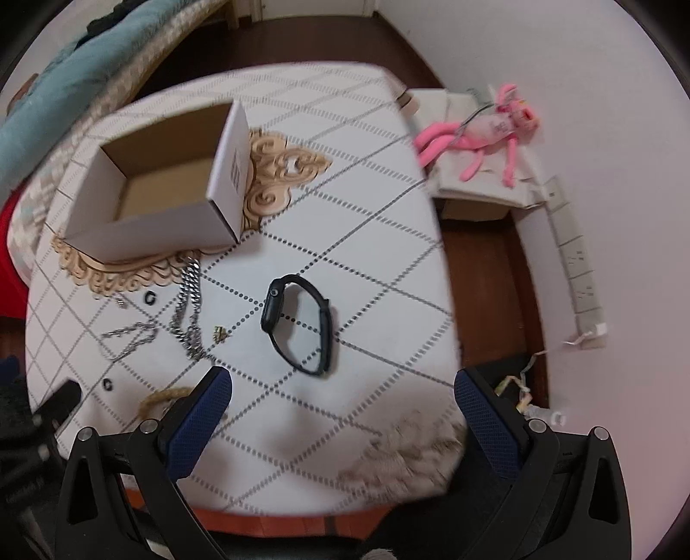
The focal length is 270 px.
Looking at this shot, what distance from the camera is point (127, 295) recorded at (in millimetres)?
197

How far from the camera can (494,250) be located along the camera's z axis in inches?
29.00

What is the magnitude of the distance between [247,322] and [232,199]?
10.0cm

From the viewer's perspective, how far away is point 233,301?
205mm

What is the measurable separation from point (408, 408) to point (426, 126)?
68.9 cm

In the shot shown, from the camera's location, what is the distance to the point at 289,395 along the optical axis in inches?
7.54

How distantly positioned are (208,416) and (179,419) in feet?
0.058

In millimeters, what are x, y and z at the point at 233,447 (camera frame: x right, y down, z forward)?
(-89, 126, 176)

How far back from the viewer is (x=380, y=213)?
235mm

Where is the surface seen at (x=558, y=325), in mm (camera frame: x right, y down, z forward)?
(579, 87, 538)

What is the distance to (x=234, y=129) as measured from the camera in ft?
0.575

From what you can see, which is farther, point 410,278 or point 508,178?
point 508,178

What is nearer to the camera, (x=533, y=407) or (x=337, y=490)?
(x=337, y=490)

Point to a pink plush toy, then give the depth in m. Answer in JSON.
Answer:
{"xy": [483, 129], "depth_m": 0.539}

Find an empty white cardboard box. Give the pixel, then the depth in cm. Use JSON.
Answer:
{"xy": [155, 224], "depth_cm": 16.0}

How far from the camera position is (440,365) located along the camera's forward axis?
0.205 meters

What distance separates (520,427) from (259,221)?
234 millimetres

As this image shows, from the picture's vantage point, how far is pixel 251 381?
0.629 ft

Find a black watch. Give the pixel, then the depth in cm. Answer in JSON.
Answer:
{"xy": [298, 323], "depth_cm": 20.6}

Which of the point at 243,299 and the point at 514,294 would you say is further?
the point at 514,294
